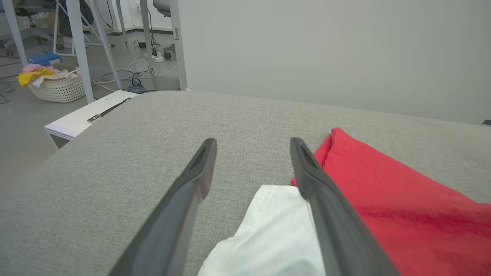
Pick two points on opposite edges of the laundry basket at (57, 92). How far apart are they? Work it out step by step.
Actual size ≈ 13.1 cm
Edge pixels: (54, 79), (60, 102)
Apparent size = √((60 − 54)² + (102 − 79)²) = 24 px
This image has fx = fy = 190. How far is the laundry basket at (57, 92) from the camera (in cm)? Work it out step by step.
Distance from the camera = focal length × actual size ÷ apparent size = 190 × 13.1 ÷ 24 = 103.7 cm
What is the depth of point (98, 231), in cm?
18.5
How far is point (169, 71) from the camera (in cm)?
160.8
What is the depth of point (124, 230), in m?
0.187
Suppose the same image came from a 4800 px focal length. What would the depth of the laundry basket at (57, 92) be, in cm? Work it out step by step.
Distance from the camera = focal length × actual size ÷ apparent size = 4800 × 13.1 ÷ 24 = 2620.0 cm
